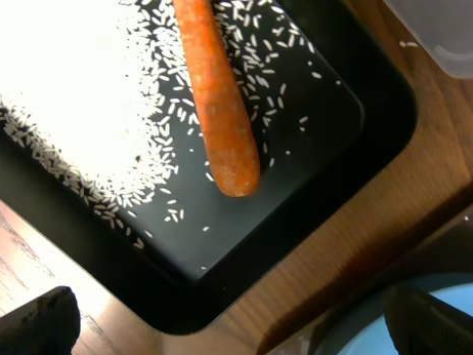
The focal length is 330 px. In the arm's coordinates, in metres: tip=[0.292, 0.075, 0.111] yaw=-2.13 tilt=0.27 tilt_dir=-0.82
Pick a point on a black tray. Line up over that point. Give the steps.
Black tray: pixel (151, 285)
Going straight down, the gripper lands at: (214, 203)
Offset right in the image: about -0.040 m
Offset up in the image: about -0.050 m
Image right, in the arm's axes = (cos(yaw), sin(yaw)) = (cos(-2.13), sin(-2.13)) = (-0.531, -0.848)
Image up, in the arm's axes = (-sin(yaw), cos(yaw)) = (0.848, -0.531)
Move = offset right * image right + offset up * image up = -0.040 * (-0.531, -0.848) + (-0.050) * (0.848, -0.531) = (-0.021, 0.060) m
New position = tip + move = (0.292, 0.075) + (-0.021, 0.060) = (0.271, 0.135) m
Distance to move = sqrt((-0.021)^2 + 0.060^2) = 0.064 m
Lined up to begin with (within 0.02 m)? 0.064 >= 0.02, so no
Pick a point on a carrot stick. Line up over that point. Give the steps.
Carrot stick: pixel (230, 145)
Going straight down, the gripper lands at: (214, 203)
Offset right in the image: about 0.008 m
Offset up in the image: about 0.039 m
Image right, in the arm's axes = (cos(yaw), sin(yaw)) = (cos(-2.13), sin(-2.13)) = (-0.531, -0.848)
Image up, in the arm's axes = (-sin(yaw), cos(yaw)) = (0.848, -0.531)
Move = offset right * image right + offset up * image up = 0.008 * (-0.531, -0.848) + 0.039 * (0.848, -0.531) = (0.029, -0.027) m
New position = tip + move = (0.292, 0.075) + (0.029, -0.027) = (0.321, 0.048) m
Distance to move = sqrt(0.029^2 + (-0.027)^2) = 0.040 m
Lined up to begin with (within 0.02 m)? 0.040 >= 0.02, so no
